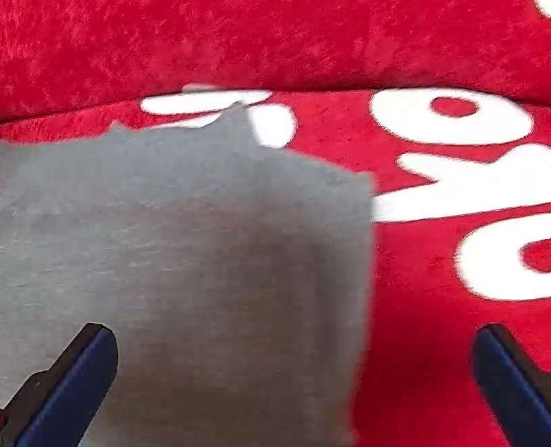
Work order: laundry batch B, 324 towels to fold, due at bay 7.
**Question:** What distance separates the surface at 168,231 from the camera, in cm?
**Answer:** 22.2

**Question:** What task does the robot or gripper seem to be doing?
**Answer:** It seems to be handling or folding a piece of cloth.

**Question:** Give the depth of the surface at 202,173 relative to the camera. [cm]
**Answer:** 24.8

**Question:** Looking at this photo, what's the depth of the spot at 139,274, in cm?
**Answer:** 20.6

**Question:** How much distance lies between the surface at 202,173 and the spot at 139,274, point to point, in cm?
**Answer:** 7.4

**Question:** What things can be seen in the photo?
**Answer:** Grey cloth, red fabric with white shapes, plain red fabric, two gripper fingers

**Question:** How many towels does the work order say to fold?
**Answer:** 324 towels

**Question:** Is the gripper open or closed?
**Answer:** Open

